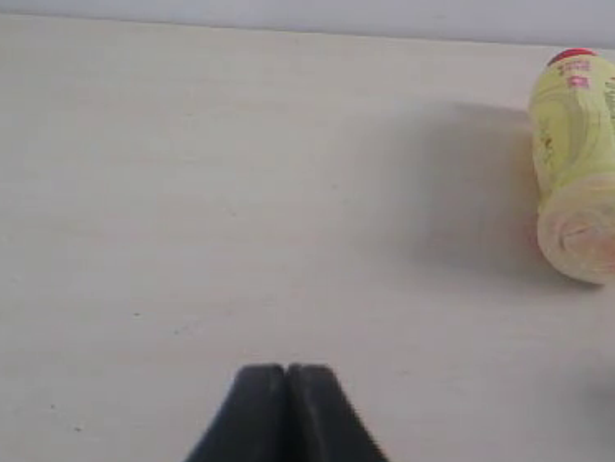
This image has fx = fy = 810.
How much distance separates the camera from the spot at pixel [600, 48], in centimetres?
Approx. 67.9 cm.
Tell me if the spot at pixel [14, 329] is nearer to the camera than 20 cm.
No.
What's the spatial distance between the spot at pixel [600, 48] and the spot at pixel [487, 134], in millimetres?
Approx. 208 mm.
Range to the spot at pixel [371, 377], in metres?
Approx. 0.356 m.
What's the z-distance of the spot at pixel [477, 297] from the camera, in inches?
Approx. 15.9 in.
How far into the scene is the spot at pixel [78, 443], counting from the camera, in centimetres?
Approx. 31.4 cm.
